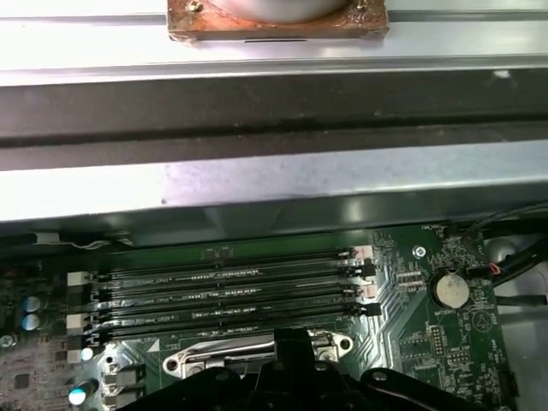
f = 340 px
Let me know the depth of the spot at (455, 280). Measure in inches. Leave out the unit.
Answer: 7.7
What's the spatial distance between the spot at (252, 135) and the spot at (189, 335) (inches)? Leave out the unit.
Answer: 6.3
Of the spot at (539, 274) and the spot at (271, 270), which is a longer way from the camera?
Answer: spot at (539, 274)
Could you check which is nearer to the camera, the spot at (233, 276) or the spot at (252, 135)?
Answer: spot at (252, 135)
Tell me how far into the scene the spot at (407, 389) sits, measured from the camera. Measure in inches. Leave out the unit.
Answer: 3.9
What's the camera's distance to the spot at (189, 335) (inches)? Leave out the unit.
Answer: 7.2
How far apart are the spot at (233, 276) and the spot at (407, 389) in real space, point to point (inches)? Leave out the unit.
Answer: 4.3
